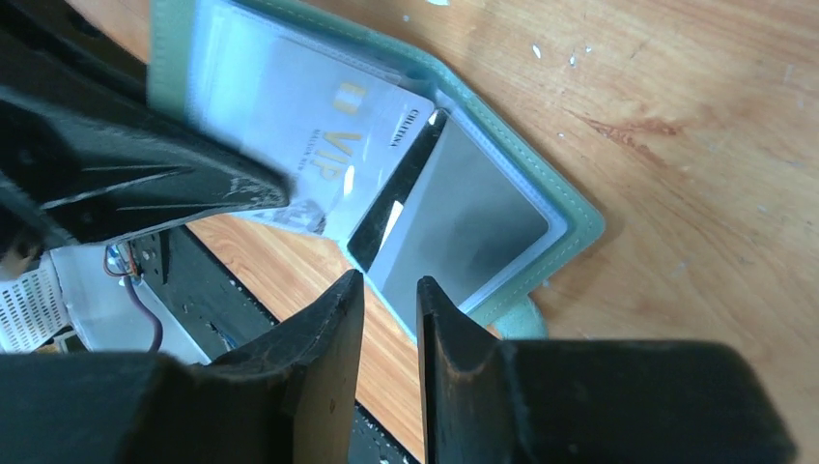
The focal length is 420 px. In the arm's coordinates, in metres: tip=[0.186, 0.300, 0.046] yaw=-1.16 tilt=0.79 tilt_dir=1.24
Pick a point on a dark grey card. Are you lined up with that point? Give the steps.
Dark grey card: at (465, 233)
Where the gripper would land if it went straight down: (425, 257)
Error right in the picture ≈ 0.018 m
Error up in the picture ≈ 0.014 m
Picture right, in the arm's axes = (cos(yaw), sin(yaw)) = (cos(-1.16), sin(-1.16)) = (0.399, -0.917)
Picture up, in the arm's axes = (-sin(yaw), cos(yaw)) = (0.917, 0.399)
Move = error right × picture right + error up × picture up = 0.018 × (0.399, -0.917) + 0.014 × (0.917, 0.399) = (0.020, -0.011) m
New position = tip + move = (0.186, 0.300) + (0.020, -0.011) = (0.206, 0.289) m
Distance to move = √(0.020² + (-0.011)²) = 0.023 m
Lined up (within 0.02 m)? 0.023 ≥ 0.02, so no
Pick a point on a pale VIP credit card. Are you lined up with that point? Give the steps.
Pale VIP credit card: at (320, 159)
Where the gripper would land if it went straight down: (425, 257)
Error right in the picture ≈ -0.032 m
Error up in the picture ≈ 0.039 m
Picture right, in the arm's axes = (cos(yaw), sin(yaw)) = (cos(-1.16), sin(-1.16)) = (0.399, -0.917)
Picture up, in the arm's axes = (-sin(yaw), cos(yaw)) = (0.917, 0.399)
Move = error right × picture right + error up × picture up = -0.032 × (0.399, -0.917) + 0.039 × (0.917, 0.399) = (0.023, 0.045) m
New position = tip + move = (0.186, 0.300) + (0.023, 0.045) = (0.209, 0.345) m
Distance to move = √(0.023² + 0.045²) = 0.051 m
Lined up (within 0.02 m)? 0.051 ≥ 0.02, so no
